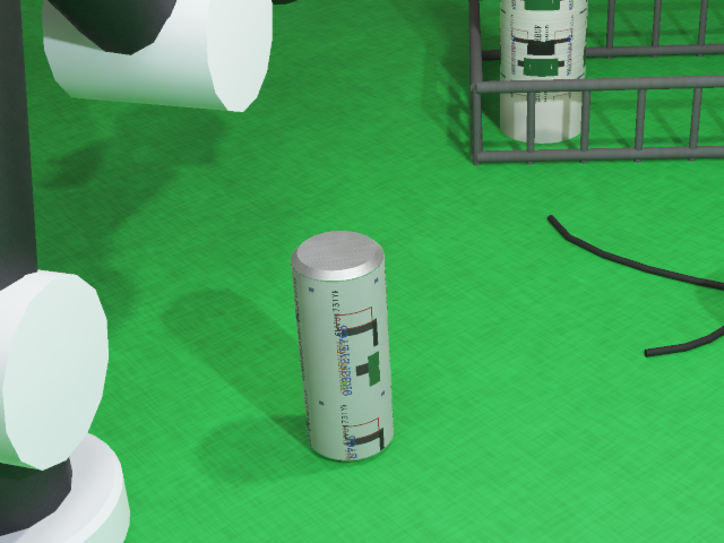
How far away does the can at pixel (344,344) sit from the point where this was shot? [cm] Tell me briefly. -> The camera is 70.3 centimeters from the can at pixel (344,344).
What distance separates the spot at (301,125) from the camera? [cm] Tell me briefly. -> I'd say 118.4 centimeters.
The spot at (89,397) is how far from the camera? [cm] Tell me briefly. -> 66.3 centimeters from the camera.
nearer the camera? the spot at (66,265) or the spot at (351,235)
Tell me briefly. -> The spot at (351,235).
Of the spot at (101,364) and the spot at (396,247), which sits deeper in the scene? Tell me briefly. -> It would be the spot at (396,247).
Can you tell how far the spot at (346,334) is from the camera? [cm] Tell me briefly. -> It's about 69.9 centimeters away.
